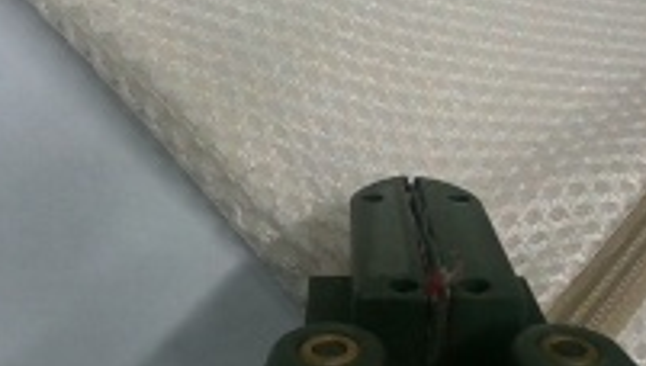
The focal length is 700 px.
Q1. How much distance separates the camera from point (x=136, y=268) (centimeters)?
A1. 10.4 centimeters

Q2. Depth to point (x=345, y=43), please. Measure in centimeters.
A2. 12.5 centimeters

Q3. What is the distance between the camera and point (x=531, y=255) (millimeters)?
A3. 107 millimeters

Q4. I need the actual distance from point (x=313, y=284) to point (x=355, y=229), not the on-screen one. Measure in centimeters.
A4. 0.9 centimeters

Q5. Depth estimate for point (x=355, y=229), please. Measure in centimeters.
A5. 8.7 centimeters

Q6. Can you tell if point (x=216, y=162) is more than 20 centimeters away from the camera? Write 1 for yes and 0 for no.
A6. 0

